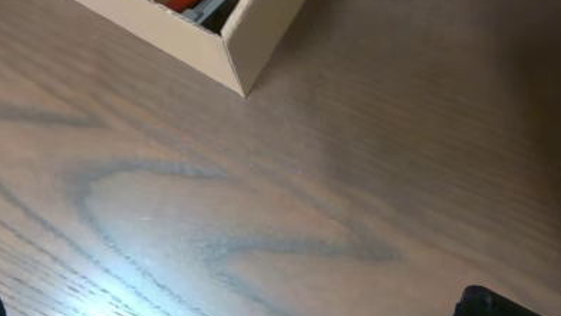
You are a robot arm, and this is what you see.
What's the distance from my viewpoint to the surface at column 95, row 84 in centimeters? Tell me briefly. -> It's about 29 cm away.
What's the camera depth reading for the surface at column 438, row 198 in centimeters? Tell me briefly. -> About 28 cm.
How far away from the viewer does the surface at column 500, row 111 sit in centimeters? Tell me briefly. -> I'd say 29 cm.
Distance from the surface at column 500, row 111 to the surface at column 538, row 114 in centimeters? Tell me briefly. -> It comes to 2 cm.
